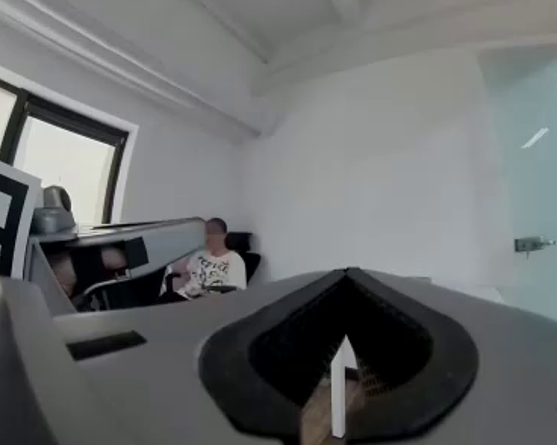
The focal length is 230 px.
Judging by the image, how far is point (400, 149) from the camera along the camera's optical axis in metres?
1.366

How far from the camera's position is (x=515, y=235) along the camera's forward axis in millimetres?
919

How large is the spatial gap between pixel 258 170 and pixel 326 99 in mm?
938

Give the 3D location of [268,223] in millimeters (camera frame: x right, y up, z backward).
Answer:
(-87, -8, -2100)

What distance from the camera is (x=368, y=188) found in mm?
1525

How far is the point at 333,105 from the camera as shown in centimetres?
170.8

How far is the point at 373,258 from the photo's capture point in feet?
4.950

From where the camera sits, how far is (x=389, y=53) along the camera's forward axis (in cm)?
150.5

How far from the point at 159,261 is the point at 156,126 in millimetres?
2020

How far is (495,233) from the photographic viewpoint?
0.999 m

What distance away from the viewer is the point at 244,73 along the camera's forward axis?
224.2 cm

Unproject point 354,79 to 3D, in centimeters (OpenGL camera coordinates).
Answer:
(59.9, 118.9, -158.1)

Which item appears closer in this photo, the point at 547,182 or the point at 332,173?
the point at 547,182

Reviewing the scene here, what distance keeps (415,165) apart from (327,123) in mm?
824

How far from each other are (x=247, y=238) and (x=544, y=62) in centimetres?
274.3

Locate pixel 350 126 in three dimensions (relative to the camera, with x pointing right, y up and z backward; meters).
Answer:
(0.544, 0.743, -1.610)

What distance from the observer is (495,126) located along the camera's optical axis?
0.933 meters

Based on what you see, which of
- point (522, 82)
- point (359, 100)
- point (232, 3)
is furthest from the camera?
point (232, 3)

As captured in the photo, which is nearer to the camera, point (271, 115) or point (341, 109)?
point (341, 109)

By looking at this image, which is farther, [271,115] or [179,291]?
[271,115]

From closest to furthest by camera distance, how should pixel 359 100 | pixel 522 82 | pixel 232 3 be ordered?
pixel 522 82 < pixel 359 100 < pixel 232 3

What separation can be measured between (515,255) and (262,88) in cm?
276.5

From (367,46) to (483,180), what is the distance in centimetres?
167.6
